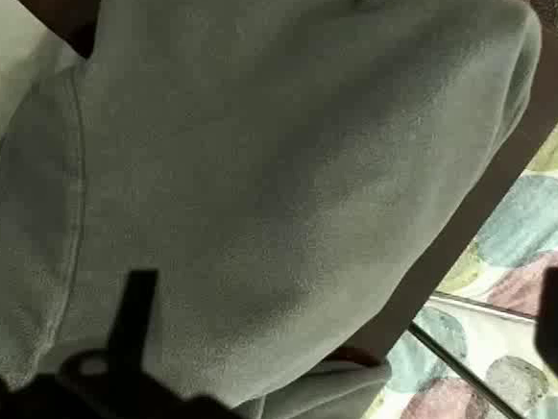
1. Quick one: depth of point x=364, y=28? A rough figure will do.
approximately 357 mm
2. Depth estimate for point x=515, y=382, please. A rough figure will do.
approximately 1071 mm
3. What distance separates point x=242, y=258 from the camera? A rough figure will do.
approximately 342 mm
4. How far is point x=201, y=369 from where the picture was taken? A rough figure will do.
approximately 337 mm
